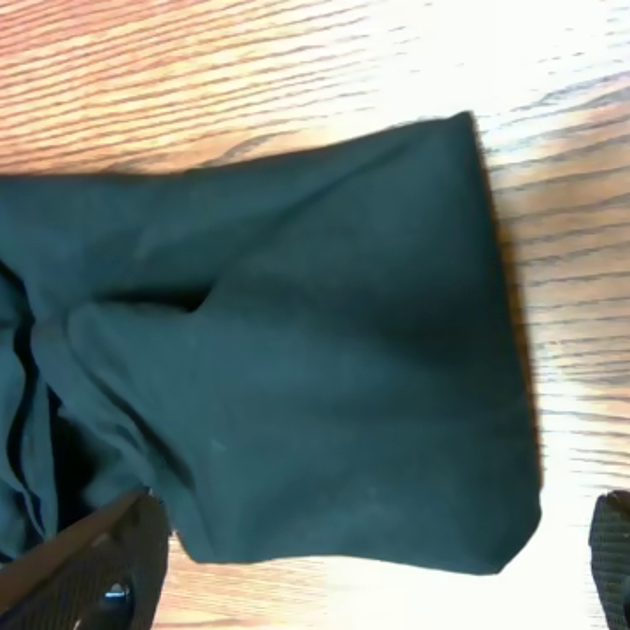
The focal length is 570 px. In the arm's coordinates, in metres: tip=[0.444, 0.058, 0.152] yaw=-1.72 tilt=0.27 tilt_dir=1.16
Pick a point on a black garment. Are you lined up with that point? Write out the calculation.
Black garment: pixel (214, 335)
Spot straight below the gripper: (473, 275)
Gap right in the image ~ -0.109 m
Gap up in the image ~ -0.031 m
Image right, in the arm's axes = (cos(yaw), sin(yaw)) = (cos(-1.72), sin(-1.72)) = (-0.149, -0.989)
Image up, in the arm's axes = (-sin(yaw), cos(yaw)) = (0.989, -0.149)
Move = gap right * image right + gap up * image up = -0.109 * (-0.149, -0.989) + (-0.031) * (0.989, -0.149) = (-0.014, 0.112) m
New position = tip + move = (0.444, 0.058) + (-0.014, 0.112) = (0.430, 0.170) m
Length of the move = sqrt((-0.014)**2 + 0.112**2) = 0.113 m
Lined up (within 0.02 m)? 0.113 >= 0.02, so no
